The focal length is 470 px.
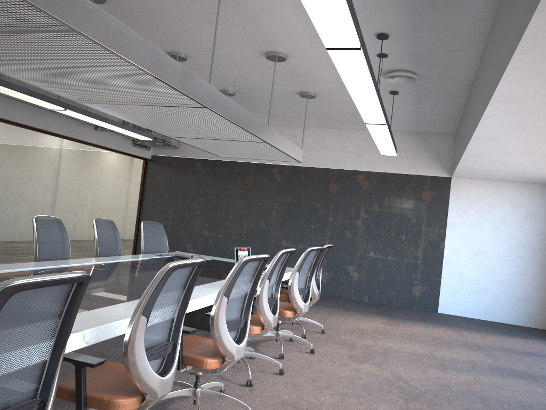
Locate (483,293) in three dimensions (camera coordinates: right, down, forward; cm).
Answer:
(383, 160, 860)

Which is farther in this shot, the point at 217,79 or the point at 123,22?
the point at 217,79

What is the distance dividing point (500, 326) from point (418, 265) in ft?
5.63

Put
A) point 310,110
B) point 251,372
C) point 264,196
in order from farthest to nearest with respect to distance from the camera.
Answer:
point 264,196 → point 310,110 → point 251,372

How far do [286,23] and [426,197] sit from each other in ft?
17.7

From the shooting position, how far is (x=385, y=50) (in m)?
5.14

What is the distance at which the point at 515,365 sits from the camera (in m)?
5.57

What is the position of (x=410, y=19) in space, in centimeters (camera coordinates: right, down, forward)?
(125, -169, 432)

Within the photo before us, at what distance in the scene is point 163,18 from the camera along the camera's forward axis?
16.2ft

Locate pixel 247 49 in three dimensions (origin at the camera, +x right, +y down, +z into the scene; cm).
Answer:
(-31, -183, 559)

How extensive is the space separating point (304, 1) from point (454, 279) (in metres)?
7.63

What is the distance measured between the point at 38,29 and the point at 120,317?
167 centimetres

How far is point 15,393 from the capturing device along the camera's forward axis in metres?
1.64

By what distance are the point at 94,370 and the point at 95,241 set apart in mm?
3333

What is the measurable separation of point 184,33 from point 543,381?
17.8ft

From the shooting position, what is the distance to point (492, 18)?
4127 millimetres

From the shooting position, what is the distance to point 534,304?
8341 mm

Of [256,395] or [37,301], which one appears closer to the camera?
[37,301]

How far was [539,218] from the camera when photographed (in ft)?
27.6

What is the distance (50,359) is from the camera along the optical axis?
1743 mm

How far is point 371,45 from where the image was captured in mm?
5021

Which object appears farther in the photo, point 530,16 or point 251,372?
point 251,372

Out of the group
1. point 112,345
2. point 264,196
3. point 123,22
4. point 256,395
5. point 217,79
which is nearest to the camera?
point 256,395
